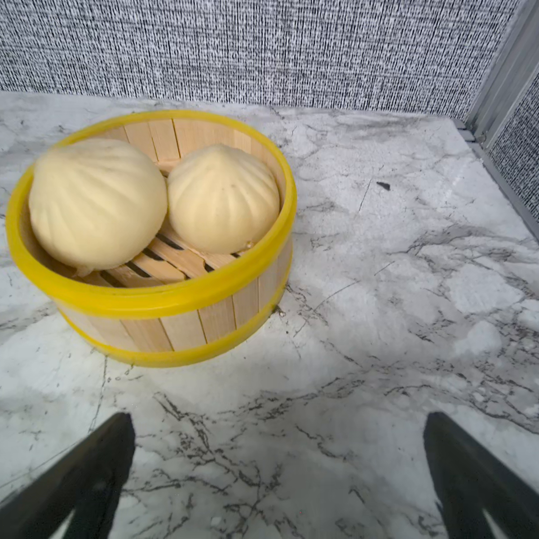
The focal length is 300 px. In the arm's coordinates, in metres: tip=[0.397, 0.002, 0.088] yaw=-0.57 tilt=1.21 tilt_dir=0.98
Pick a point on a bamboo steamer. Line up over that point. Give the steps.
Bamboo steamer: at (170, 309)
Going straight down, the gripper lands at: (272, 480)
Gap right in the image ≈ -0.052 m
Gap up in the image ≈ 0.052 m
Image right, in the arm's axes = (cos(yaw), sin(yaw)) = (cos(-0.57), sin(-0.57)) = (0.842, -0.540)
Image up, in the arm's axes = (-sin(yaw), cos(yaw)) = (0.540, 0.842)
Move = gap right * image right + gap up * image up = -0.052 * (0.842, -0.540) + 0.052 * (0.540, 0.842) = (-0.016, 0.072) m
New position = tip + move = (0.397, 0.002) + (-0.016, 0.072) = (0.381, 0.074) m
Distance to move = sqrt((-0.016)^2 + 0.072^2) = 0.074 m
Lined up already (within 0.02 m)? 0.074 >= 0.02, so no
